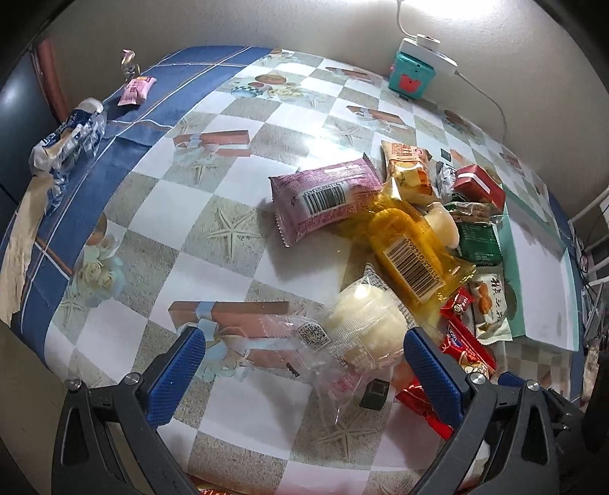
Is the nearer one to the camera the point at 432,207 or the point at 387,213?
the point at 387,213

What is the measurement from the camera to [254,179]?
21.0 cm

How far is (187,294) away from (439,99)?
1.986ft

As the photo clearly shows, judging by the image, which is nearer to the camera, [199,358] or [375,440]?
[199,358]

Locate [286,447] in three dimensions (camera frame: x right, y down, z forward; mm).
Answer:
(-12, 130, 126)

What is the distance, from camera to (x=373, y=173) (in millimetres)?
192

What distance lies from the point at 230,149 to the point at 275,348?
20.2 cm

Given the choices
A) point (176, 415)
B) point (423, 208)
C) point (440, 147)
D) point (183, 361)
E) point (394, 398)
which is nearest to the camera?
point (183, 361)

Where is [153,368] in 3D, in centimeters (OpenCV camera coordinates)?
(-5.7, 4.1, 6.9)

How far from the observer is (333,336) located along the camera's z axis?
12.6cm

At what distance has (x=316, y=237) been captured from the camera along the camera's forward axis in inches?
7.69

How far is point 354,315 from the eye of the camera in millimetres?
132

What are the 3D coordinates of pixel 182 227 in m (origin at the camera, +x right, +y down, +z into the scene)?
(-0.104, -0.029, 0.180)

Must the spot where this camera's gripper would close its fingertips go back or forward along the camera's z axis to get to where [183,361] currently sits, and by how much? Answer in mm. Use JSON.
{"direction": "back", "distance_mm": 48}

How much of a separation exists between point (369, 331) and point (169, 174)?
228 millimetres

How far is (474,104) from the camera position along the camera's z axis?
0.34 m

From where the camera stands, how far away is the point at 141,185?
0.19 meters

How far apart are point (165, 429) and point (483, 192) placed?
373 mm

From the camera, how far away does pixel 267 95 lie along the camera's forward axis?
10.81 inches

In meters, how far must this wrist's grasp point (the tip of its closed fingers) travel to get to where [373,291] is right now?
0.05

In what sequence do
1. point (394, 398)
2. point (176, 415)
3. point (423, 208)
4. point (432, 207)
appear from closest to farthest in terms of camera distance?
1. point (176, 415)
2. point (394, 398)
3. point (432, 207)
4. point (423, 208)

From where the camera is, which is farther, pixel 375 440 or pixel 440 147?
pixel 440 147

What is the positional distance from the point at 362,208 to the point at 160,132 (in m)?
0.26

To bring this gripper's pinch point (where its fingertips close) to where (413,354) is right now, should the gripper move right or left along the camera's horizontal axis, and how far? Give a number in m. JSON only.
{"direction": "right", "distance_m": 0.052}

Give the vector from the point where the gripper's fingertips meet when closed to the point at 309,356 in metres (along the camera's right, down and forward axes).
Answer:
(0.004, 0.022, 0.001)

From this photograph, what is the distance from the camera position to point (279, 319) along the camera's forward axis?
0.542 feet

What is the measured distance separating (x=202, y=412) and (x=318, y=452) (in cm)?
8.7
